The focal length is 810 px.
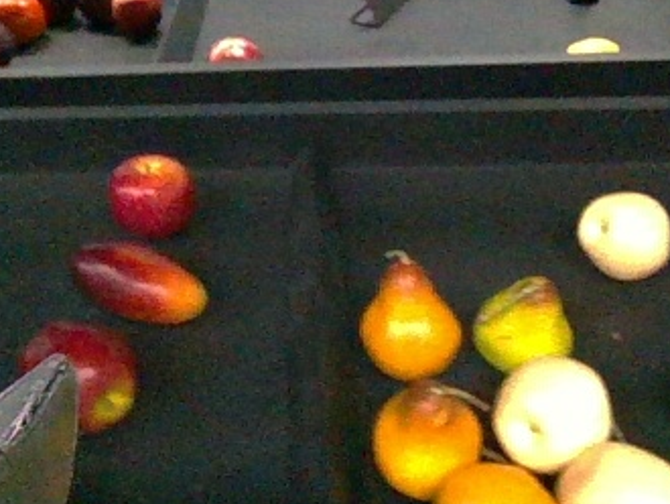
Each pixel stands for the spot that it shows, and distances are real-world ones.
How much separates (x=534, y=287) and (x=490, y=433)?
0.405 feet

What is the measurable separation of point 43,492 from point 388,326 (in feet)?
1.778

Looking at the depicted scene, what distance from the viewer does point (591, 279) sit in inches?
29.23

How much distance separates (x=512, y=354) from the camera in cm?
61.9

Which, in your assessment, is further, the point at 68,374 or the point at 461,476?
the point at 461,476

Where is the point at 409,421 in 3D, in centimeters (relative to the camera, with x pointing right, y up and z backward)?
(4.9, -11.2, -54.3)

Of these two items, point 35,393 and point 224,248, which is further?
point 224,248

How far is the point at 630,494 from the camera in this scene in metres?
0.485

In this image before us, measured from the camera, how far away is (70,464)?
9.8 cm

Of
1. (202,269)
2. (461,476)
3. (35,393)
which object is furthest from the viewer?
(202,269)

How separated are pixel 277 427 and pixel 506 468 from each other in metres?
0.179

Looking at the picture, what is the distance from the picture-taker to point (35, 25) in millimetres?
1214

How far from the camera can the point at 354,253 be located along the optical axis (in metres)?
0.780

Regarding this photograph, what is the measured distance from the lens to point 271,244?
794 mm

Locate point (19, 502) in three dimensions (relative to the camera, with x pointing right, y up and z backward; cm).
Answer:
(-3.2, -2.6, -8.5)

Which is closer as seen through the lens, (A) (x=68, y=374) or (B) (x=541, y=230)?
(A) (x=68, y=374)

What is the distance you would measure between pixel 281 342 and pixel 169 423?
115mm

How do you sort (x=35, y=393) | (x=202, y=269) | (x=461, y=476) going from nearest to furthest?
(x=35, y=393) < (x=461, y=476) < (x=202, y=269)

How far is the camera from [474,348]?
2.187ft

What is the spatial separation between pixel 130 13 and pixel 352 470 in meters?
0.894

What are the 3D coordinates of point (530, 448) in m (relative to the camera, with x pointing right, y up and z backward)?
(0.131, -0.130, -0.546)

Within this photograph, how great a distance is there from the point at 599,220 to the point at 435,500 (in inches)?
13.30

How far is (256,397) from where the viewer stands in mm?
634
